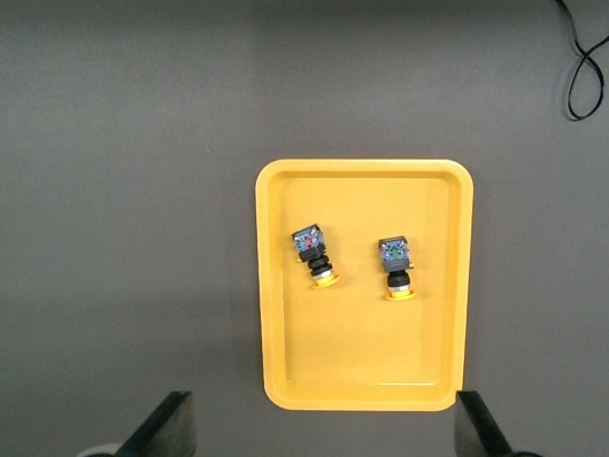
How wide must the gripper open to fit around the yellow tray (centimeters)? Use a full sentence.
Answer:
The physical width of the yellow tray comes out to 26.4 cm.
